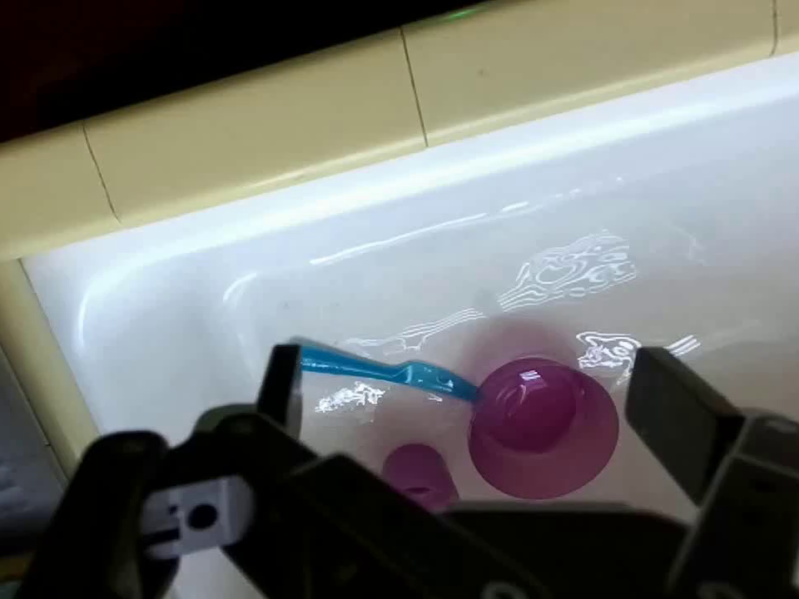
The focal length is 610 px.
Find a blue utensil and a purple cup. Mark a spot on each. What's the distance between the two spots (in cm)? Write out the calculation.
Blue utensil: pixel (422, 375), depth ≈ 52.2 cm
Purple cup: pixel (544, 429), depth ≈ 53.2 cm
Difference in the image plane ≈ 11.8 cm
Depth difference = 53.2 − 52.2 = 1.0 cm
Distance = √(difference in the image plane² + depth difference²) = √(11.8² + 1.0²) = 11.8 cm
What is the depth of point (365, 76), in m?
0.287
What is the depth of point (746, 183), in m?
0.457
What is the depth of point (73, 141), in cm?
29.8
